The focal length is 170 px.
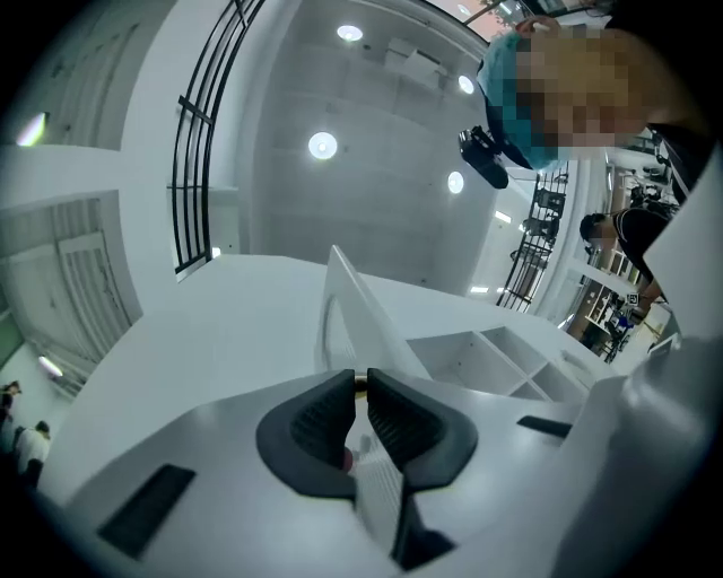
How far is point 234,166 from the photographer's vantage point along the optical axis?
2.350 meters

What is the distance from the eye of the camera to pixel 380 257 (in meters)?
4.637

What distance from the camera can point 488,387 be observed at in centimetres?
58.2

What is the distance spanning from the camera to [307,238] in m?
3.953

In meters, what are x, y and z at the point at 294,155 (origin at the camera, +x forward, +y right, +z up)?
(3.027, -1.432, 2.859)

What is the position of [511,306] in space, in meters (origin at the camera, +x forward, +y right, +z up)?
(3.849, 4.216, -0.557)

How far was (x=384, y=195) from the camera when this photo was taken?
153.34 inches

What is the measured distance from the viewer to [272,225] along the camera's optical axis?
3.567 m

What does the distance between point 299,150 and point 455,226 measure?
4.537 m

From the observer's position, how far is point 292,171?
10.387 feet

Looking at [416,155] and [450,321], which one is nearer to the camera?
[450,321]

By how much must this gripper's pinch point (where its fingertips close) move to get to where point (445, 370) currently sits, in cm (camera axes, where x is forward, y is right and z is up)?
(65.7, 42.7, -37.8)

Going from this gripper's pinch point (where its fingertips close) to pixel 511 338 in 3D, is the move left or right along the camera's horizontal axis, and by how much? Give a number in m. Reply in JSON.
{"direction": "right", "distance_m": 0.825}

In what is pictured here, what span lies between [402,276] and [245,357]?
15.794 ft

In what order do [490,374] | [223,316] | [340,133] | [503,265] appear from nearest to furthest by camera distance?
[490,374] → [223,316] → [340,133] → [503,265]

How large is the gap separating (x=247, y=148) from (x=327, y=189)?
185.1 centimetres

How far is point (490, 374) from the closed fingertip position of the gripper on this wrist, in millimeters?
803

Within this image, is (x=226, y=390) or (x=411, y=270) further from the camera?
(x=411, y=270)

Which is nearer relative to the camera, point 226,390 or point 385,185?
point 226,390

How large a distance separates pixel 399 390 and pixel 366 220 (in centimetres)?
436.7

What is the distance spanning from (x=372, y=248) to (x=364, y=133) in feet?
9.280

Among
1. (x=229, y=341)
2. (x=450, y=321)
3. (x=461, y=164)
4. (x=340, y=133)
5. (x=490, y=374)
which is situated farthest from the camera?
(x=461, y=164)

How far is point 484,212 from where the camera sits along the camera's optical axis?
429.1cm

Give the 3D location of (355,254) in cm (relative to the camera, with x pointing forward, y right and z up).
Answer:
(444.9, -13.5, 85.1)

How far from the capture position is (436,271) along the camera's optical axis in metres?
5.173

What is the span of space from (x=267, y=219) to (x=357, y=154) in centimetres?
254.6

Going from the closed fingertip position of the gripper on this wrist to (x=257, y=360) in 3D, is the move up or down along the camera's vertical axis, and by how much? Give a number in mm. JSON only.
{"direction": "down", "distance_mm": 280}
